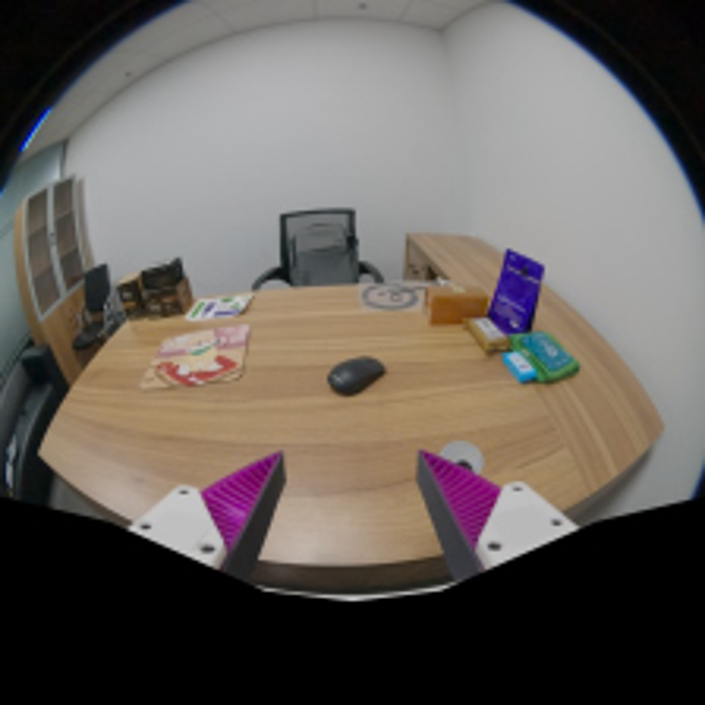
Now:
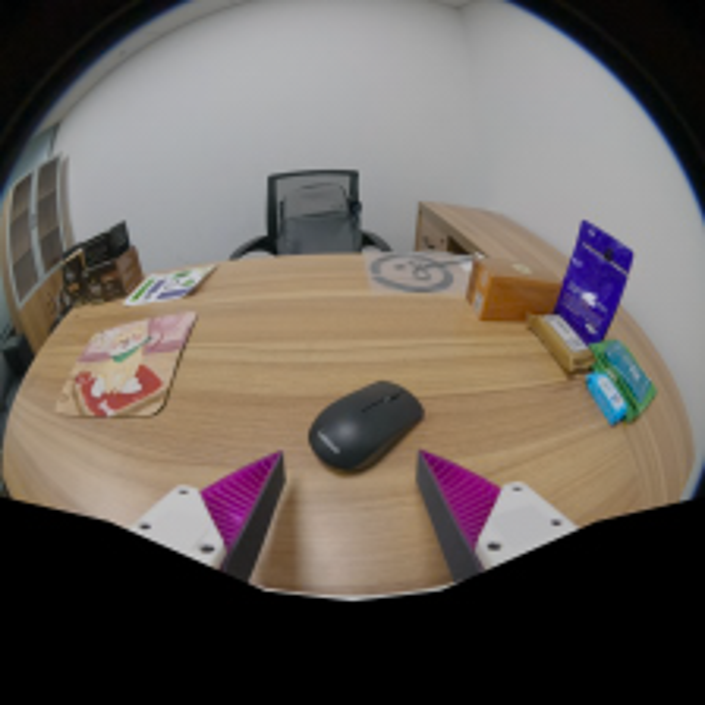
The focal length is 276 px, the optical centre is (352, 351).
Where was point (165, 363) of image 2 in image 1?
[236, 353]
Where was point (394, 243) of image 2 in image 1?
[386, 271]
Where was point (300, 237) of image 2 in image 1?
[309, 269]
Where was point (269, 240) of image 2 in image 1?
[283, 271]
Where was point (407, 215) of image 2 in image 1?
[399, 243]
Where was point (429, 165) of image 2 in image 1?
[416, 197]
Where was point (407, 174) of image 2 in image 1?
[397, 207]
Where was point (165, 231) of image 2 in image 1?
[185, 259]
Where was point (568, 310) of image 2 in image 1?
[496, 313]
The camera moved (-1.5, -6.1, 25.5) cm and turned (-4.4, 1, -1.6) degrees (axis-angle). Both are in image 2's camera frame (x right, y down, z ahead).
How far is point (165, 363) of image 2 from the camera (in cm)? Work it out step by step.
Match in image 1: (236, 353)
Lens distortion: too large to triangulate
Estimated depth ≈ 29.8 cm
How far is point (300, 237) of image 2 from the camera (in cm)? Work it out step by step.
Match in image 1: (309, 269)
Lens distortion: too large to triangulate
Estimated depth ≈ 101.5 cm
